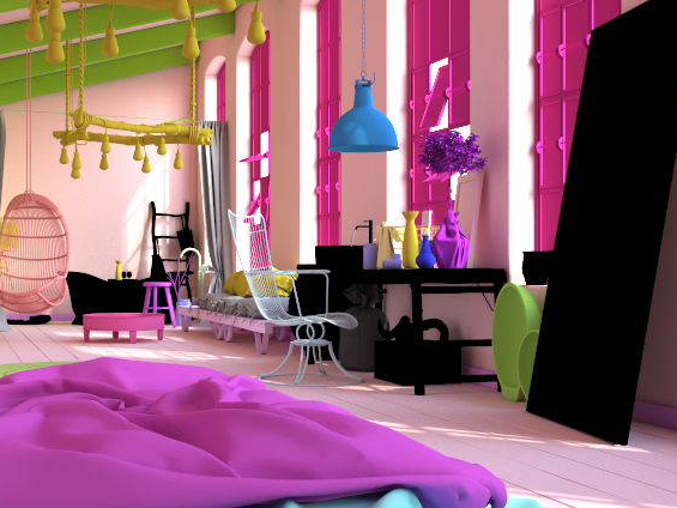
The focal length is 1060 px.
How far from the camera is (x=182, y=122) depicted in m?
15.7

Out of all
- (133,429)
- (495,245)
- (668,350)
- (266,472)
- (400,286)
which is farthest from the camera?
(400,286)

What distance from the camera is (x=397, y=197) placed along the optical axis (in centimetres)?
914

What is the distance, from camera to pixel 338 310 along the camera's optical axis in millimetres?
9104

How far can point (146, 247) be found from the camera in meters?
15.5

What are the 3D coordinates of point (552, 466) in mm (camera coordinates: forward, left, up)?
(4542, -895, -893)

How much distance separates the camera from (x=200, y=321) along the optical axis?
542 inches

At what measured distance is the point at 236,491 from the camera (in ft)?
8.44

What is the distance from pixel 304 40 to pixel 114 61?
16.0ft

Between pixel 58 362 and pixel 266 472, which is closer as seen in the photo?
pixel 266 472

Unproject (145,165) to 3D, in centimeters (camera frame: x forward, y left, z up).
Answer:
(1145, 210, 96)

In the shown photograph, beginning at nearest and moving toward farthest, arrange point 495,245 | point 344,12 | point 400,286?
point 495,245
point 400,286
point 344,12

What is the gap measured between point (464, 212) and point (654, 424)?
2.37m

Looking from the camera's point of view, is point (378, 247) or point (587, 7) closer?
point (587, 7)

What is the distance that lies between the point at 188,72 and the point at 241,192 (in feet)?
9.73

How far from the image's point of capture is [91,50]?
13.1 meters

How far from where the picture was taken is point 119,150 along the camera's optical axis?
1540cm

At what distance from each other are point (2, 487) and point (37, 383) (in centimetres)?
113

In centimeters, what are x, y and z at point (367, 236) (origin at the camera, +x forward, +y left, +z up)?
(950, -25, 15)

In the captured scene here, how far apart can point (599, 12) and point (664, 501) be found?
359cm

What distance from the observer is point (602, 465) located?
15.0 feet

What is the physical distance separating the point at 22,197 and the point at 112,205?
4.02m

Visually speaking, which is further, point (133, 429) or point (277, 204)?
point (277, 204)
